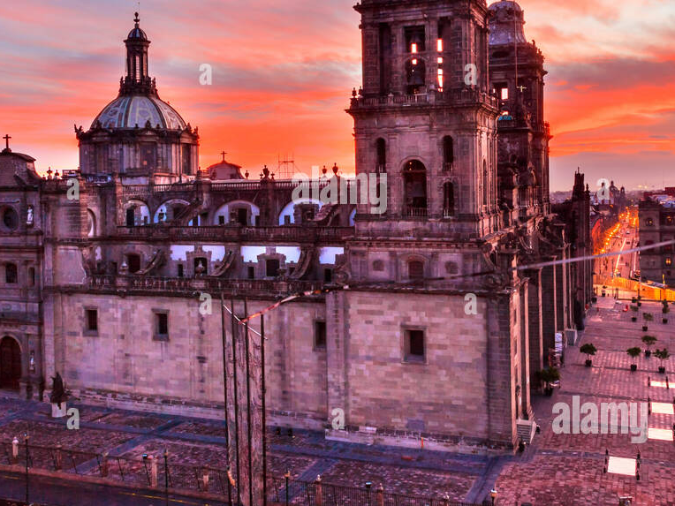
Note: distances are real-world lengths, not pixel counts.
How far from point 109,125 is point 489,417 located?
42905mm

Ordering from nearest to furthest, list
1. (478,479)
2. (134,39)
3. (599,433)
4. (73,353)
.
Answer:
(478,479)
(599,433)
(73,353)
(134,39)

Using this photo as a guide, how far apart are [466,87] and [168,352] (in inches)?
940

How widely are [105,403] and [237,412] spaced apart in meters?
33.5

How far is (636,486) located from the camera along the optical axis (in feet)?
106

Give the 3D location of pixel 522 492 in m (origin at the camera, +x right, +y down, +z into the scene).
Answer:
(8.02, 10.35, 31.61)

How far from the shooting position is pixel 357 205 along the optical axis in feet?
126

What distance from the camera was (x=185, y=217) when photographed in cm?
5363

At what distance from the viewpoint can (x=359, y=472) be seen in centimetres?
3464

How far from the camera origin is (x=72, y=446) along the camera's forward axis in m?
39.0

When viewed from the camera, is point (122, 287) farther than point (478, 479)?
Yes

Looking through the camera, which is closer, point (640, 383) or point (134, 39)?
point (640, 383)

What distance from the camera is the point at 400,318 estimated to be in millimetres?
37456

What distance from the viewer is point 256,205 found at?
53618 millimetres

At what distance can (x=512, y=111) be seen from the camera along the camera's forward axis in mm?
66964

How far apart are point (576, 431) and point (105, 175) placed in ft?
139

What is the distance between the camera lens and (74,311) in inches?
1861

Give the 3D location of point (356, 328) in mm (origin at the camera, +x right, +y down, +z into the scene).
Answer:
(1006, 3960, 38449)

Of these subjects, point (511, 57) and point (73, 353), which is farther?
point (511, 57)

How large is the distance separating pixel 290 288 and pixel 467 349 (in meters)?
10.5

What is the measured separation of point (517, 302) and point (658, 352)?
961 inches

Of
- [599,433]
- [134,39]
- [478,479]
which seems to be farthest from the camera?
[134,39]

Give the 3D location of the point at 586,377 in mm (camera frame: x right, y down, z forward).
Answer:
(17940, 8955, 52379)
